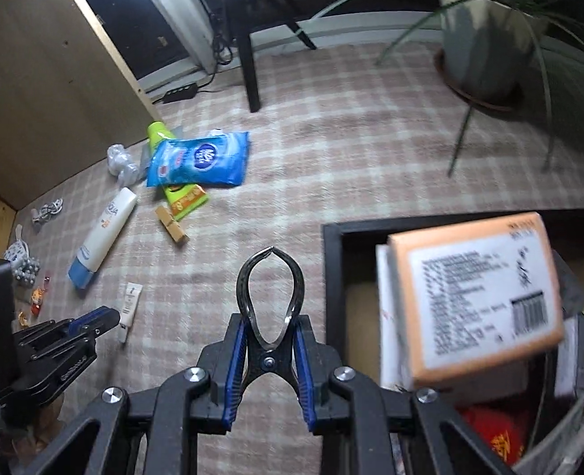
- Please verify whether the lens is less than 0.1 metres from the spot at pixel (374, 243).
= No
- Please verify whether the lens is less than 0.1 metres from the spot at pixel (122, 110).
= No
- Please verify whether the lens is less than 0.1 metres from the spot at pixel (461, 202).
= No
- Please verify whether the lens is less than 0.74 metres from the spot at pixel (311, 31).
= Yes
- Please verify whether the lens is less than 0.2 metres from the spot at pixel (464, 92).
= No
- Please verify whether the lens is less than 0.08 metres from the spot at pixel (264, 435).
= No
